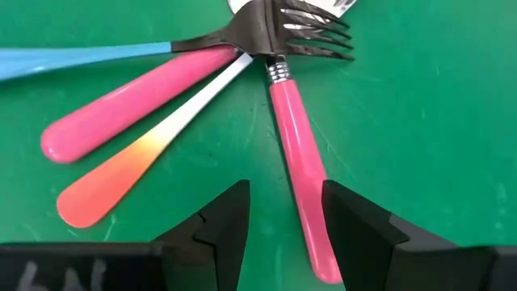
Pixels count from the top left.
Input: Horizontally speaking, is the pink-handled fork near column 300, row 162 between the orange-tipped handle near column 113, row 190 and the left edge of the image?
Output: no
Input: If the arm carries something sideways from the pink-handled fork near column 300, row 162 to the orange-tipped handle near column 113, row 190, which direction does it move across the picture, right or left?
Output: left
